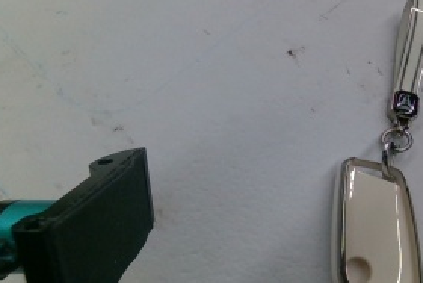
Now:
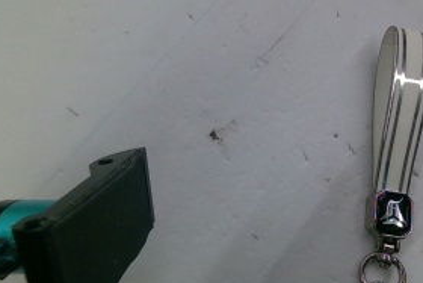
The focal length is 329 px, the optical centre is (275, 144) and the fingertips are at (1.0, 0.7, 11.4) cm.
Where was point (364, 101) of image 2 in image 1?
[390, 46]
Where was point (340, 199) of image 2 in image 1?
[370, 97]
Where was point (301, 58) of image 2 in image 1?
[348, 18]
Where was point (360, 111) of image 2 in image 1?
[386, 51]
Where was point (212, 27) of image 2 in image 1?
out of view
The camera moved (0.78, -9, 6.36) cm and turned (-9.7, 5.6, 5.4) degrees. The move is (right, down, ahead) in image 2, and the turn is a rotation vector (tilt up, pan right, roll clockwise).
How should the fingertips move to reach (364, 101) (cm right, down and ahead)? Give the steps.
Same point in image 1: (390, 46)
Lens distortion: small
With the camera's turn undone = (390, 46) rotated by (9.7, -5.6, -5.4) degrees = (349, -24)
Parallax in y = -24 - 101 = -125 px
Pixels from centre = -24 - 144 = -168 px
Depth = (focal length * move down - pixels from centre * move ahead) / parallax = (329 * (-9) - (-168) * 6.36) / (-125) = (-2961 - (-1068.48)) / (-125) = -1892.52 / (-125) = 15.1 cm
Right of the camera = (x - centre x) * depth / focal length = (364 - 275) * 15.1 / 329 = 4.1 cm
Down from the camera = (y - centre y) * depth / focal length = (101 - 144) * 15.1 / 329 = -2.0 cm
From the fingertips = (right, down, depth) - fingertips = (4.1, -2.0, 15.1) - (1.0, 0.7, 11.4) = (3.1, -2.7, 3.7) cm
Between the fingers? no
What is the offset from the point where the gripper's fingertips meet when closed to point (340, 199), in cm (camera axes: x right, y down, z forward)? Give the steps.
Same point in image 1: (370, 97)
Lens distortion: small
With the camera's turn undone = (370, 97) rotated by (9.7, -5.6, -5.4) degrees = (332, 32)
Parallax in y = 32 - 199 = -167 px
Pixels from centre = 32 - 144 = -112 px
Depth = (focal length * move down - pixels from centre * move ahead) / parallax = (329 * (-9) - (-112) * 6.36) / (-167) = (-2961 - (-712.32)) / (-167) = -2248.68 / (-167) = 13.5 cm
Right of the camera = (x - centre x) * depth / focal length = (340 - 275) * 13.5 / 329 = 2.7 cm
Down from the camera = (y - centre y) * depth / focal length = (199 - 144) * 13.5 / 329 = 2.3 cm
From the fingertips = (right, down, depth) - fingertips = (2.7, 2.3, 13.5) - (1.0, 0.7, 11.4) = (1.7, 1.6, 2.1) cm
Between the fingers? no
